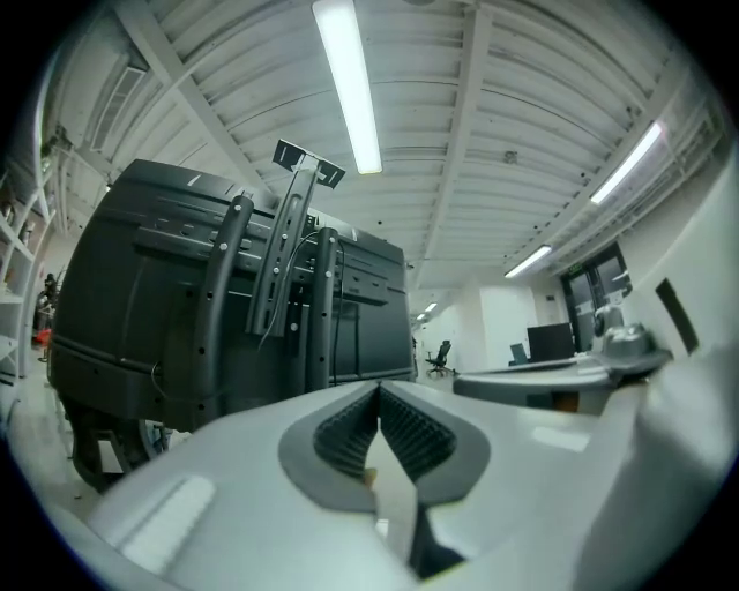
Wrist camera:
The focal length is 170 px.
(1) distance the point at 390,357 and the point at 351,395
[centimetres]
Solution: 54.3
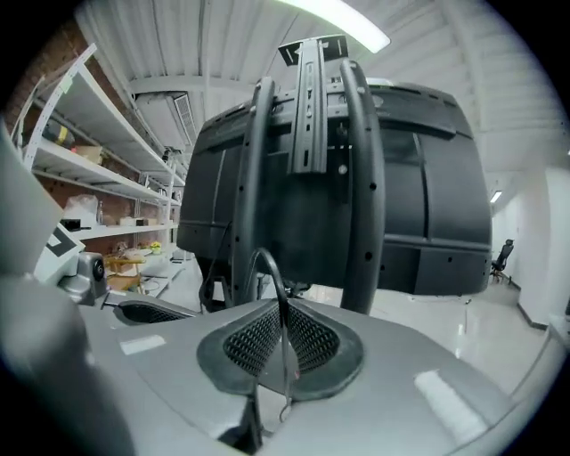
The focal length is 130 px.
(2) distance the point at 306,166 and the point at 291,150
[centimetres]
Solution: 4.8
